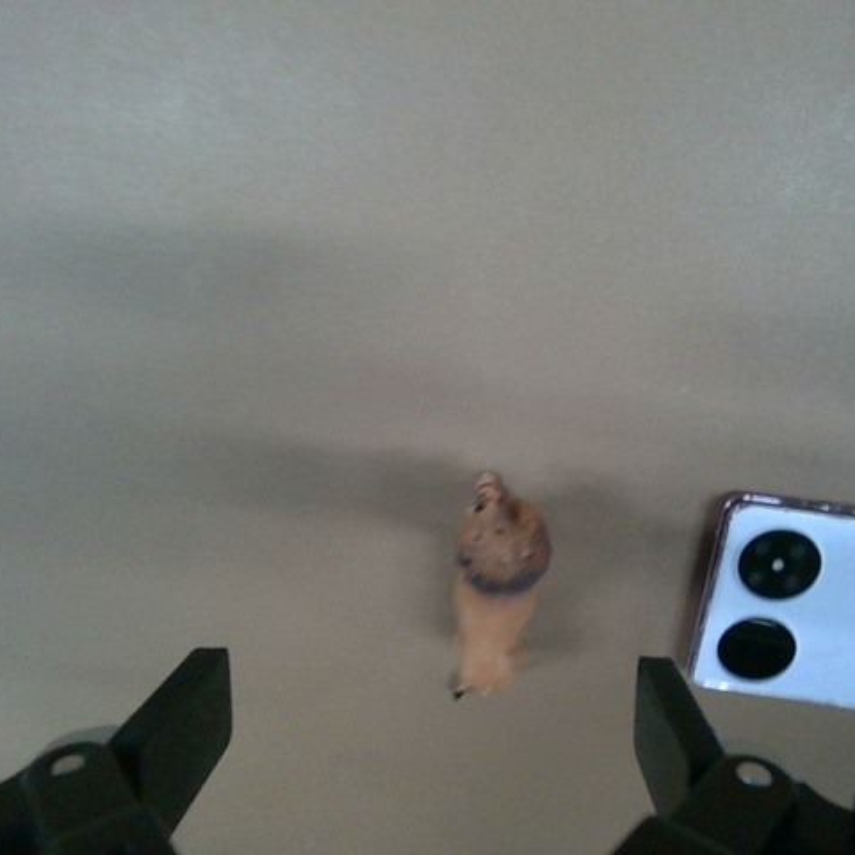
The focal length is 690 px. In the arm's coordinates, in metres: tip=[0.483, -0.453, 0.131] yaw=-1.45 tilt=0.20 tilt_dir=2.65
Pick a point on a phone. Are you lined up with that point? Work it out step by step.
Phone: pixel (806, 583)
Where the gripper would land: (469, 572)
Error right in the image ≈ 0.129 m
Error up in the image ≈ -0.028 m
Image right, in the arm's axes = (cos(yaw), sin(yaw)) = (cos(-1.45), sin(-1.45)) = (0.121, -0.993)
Image up, in the arm's axes = (-sin(yaw), cos(yaw)) = (0.993, 0.121)
Move = error right × image right + error up × image up = 0.129 × (0.121, -0.993) + (-0.028) × (0.993, 0.121) = (-0.012, -0.131) m
New position = tip + move = (0.483, -0.453) + (-0.012, -0.131) = (0.471, -0.584) m
Distance to move = √((-0.012)² + (-0.131)²) = 0.132 m
Lined up (within 0.02 m)? 0.132 ≥ 0.02, so no
